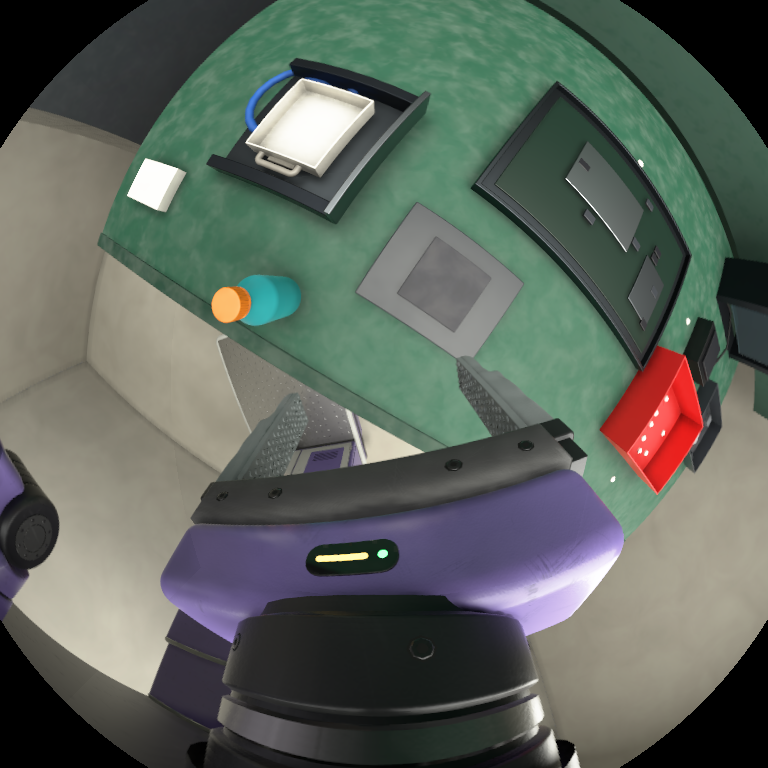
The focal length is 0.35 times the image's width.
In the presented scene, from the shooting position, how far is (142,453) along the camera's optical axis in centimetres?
115.6

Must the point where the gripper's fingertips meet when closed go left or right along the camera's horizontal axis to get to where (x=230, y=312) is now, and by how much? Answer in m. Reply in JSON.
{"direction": "left", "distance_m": 0.139}

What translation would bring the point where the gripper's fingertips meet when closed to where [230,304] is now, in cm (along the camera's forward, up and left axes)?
(3.0, 7.8, 13.8)

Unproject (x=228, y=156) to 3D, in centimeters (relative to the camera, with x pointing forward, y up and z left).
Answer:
(27.7, 36.8, 25.2)

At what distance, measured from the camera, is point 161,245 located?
1.057 feet

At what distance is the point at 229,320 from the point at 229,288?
0.099 ft

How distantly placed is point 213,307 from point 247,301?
3.5 cm

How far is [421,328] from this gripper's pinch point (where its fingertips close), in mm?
218

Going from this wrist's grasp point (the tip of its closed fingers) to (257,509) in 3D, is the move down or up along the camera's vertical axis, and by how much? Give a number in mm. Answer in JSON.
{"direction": "down", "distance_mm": 30}

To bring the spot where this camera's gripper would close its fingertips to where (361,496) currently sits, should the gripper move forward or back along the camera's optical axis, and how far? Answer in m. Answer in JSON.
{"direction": "back", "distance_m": 0.123}

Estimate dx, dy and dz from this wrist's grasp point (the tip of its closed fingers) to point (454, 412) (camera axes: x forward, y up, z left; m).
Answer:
(0.248, -0.042, -0.119)

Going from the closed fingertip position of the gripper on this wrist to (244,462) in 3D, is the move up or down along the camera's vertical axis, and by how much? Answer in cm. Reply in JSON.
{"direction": "down", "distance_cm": 3.1}

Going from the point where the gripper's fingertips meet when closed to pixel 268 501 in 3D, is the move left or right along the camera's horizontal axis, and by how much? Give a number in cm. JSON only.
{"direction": "left", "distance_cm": 2.9}

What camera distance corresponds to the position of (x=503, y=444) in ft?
0.224

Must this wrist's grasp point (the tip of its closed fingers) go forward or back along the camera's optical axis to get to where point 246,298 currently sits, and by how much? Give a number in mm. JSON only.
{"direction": "forward", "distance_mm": 42}

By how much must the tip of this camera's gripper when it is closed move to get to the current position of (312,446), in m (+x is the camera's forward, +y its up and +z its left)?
(0.988, -0.277, 0.319)

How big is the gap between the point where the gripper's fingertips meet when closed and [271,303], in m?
0.172

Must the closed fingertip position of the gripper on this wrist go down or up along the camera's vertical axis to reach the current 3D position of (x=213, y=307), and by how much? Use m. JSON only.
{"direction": "up", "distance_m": 0.077}

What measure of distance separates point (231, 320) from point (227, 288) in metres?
0.031

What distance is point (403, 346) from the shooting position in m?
0.396
